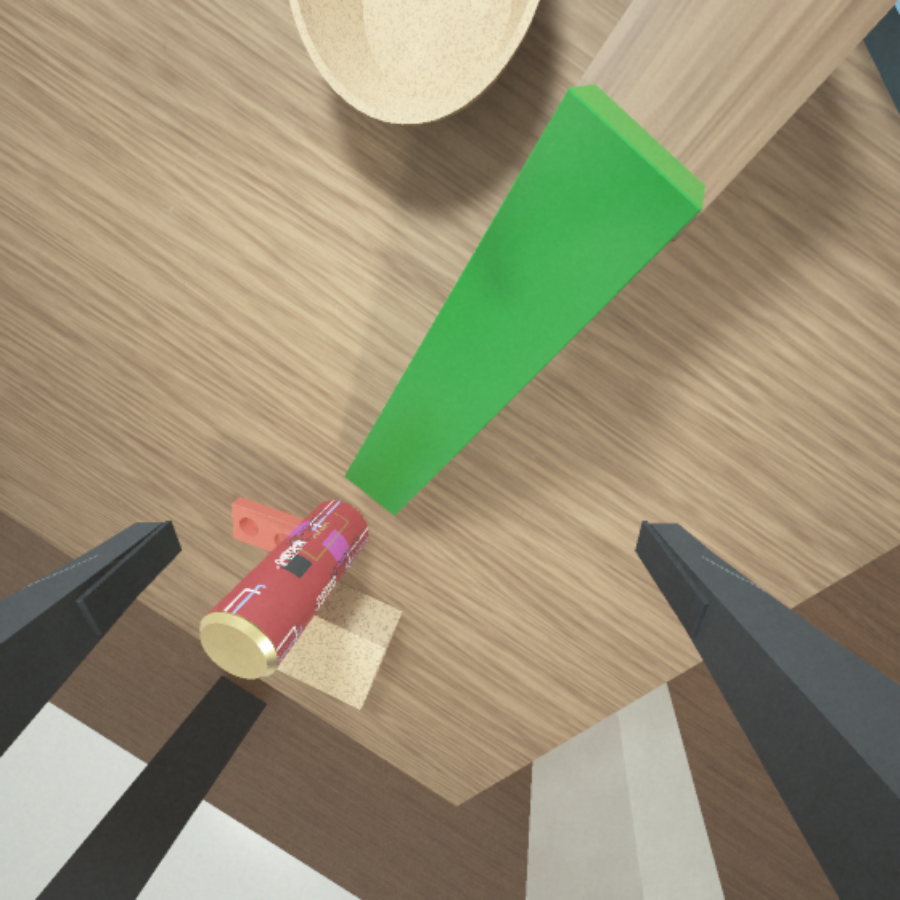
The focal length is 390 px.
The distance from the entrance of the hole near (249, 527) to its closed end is 0.9 cm.
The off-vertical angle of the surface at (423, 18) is 90 degrees.
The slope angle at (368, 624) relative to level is 90 degrees.
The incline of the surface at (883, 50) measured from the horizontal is 90 degrees.
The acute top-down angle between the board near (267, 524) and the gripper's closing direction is 12 degrees.
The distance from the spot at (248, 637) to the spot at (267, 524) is 15.0 cm.
